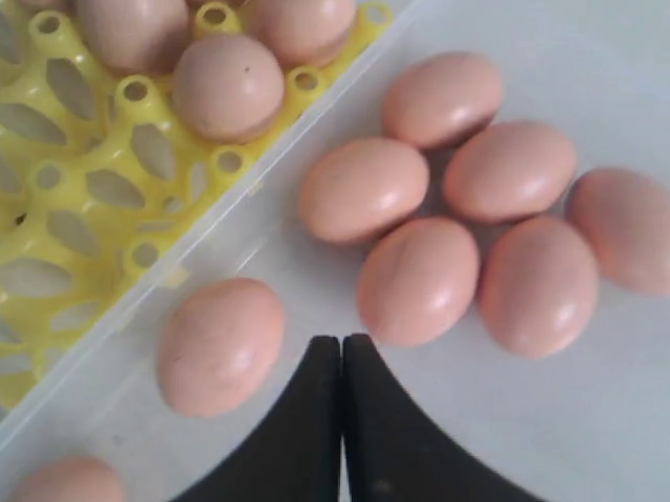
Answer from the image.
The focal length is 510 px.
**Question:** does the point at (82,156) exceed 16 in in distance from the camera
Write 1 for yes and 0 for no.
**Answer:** 0

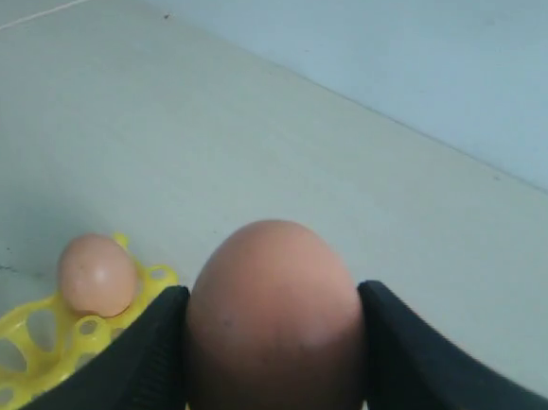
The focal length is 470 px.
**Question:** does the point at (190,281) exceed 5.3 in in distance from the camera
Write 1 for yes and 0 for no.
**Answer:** 1

